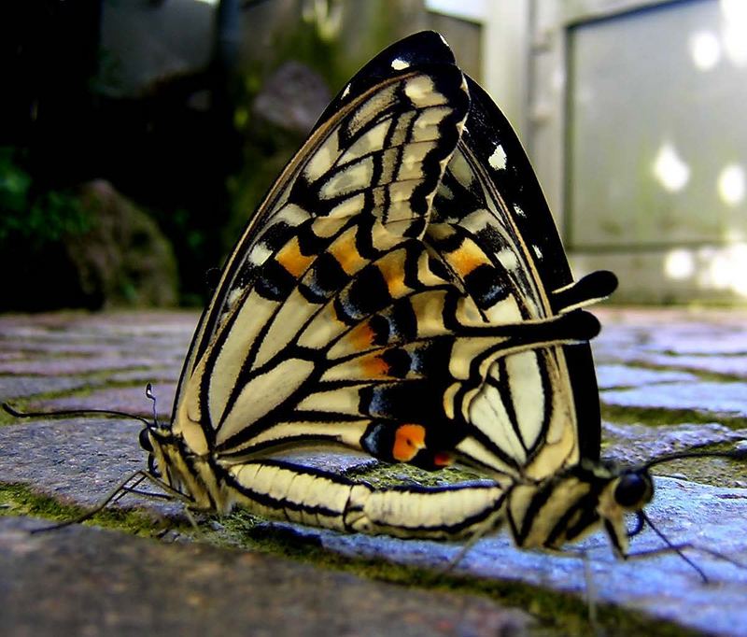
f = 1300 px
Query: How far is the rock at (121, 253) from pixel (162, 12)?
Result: Roughly 0.9 ft.
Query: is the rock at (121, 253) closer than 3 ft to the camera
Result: No.
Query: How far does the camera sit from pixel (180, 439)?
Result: Roughly 1.0 ft.
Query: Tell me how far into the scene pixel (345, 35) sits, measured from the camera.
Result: Roughly 5.1 ft.
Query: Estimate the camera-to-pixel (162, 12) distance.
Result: Roughly 4.8 ft.
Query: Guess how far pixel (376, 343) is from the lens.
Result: Roughly 1.0 ft.
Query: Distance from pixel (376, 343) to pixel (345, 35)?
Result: Roughly 4.2 ft.
